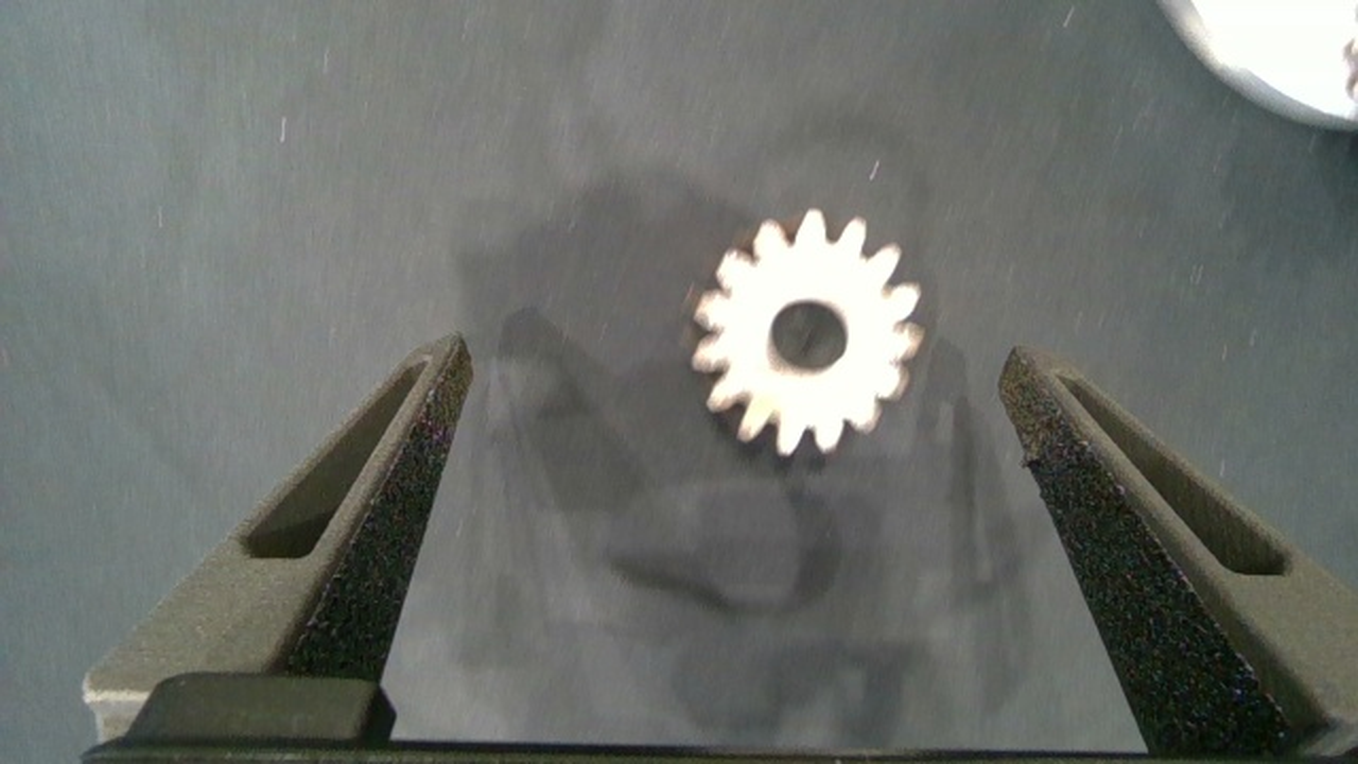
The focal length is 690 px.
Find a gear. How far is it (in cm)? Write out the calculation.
Pixel: (798, 272)
Opposite edges: (722, 263), (886, 398)
Size in the image = √((886 − 722)² + (398 − 263)²) = 212 px
True size ≈ 4.0 cm
Distance from the camera = focal length × true size / size in the image = 690 × 4.0 / 212 = 13.0 cm
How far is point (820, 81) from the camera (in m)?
0.143
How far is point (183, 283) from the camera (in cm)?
13.5
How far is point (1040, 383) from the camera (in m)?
0.112
